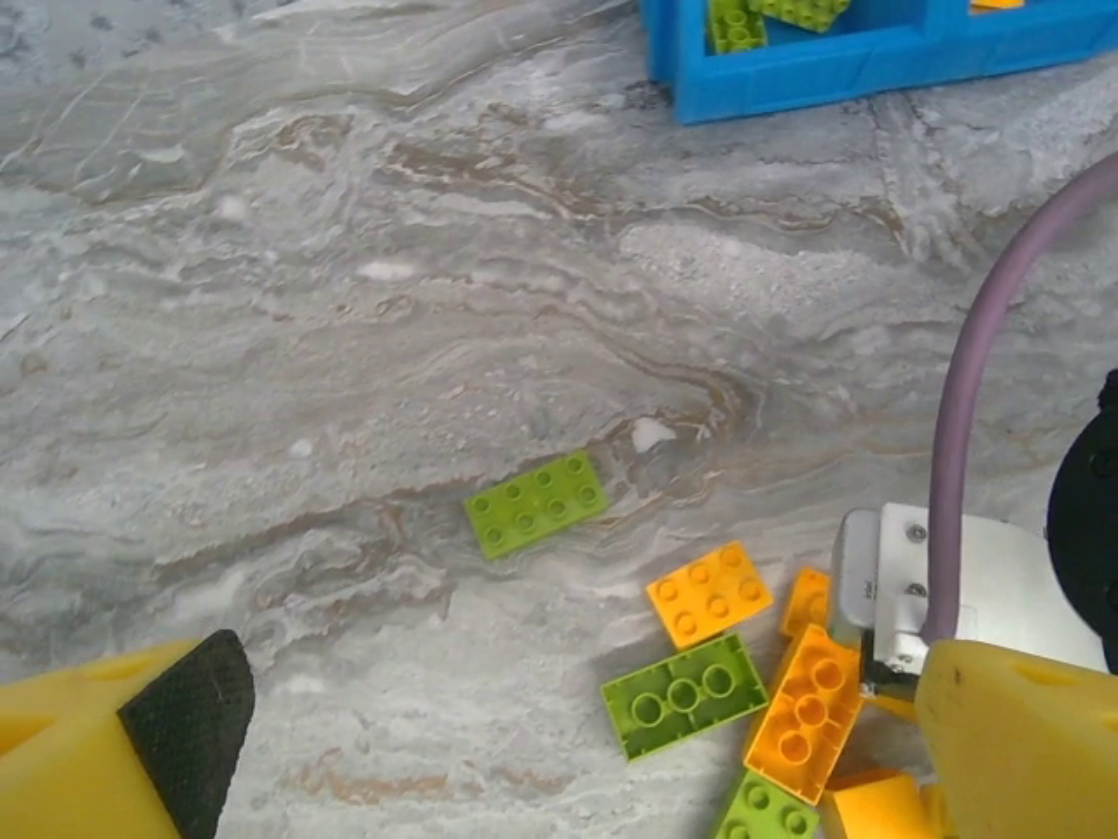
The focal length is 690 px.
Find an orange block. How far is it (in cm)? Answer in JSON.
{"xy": [708, 595], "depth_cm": 29.9}
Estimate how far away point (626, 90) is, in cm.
44.9
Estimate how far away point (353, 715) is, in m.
0.303
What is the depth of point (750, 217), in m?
0.406
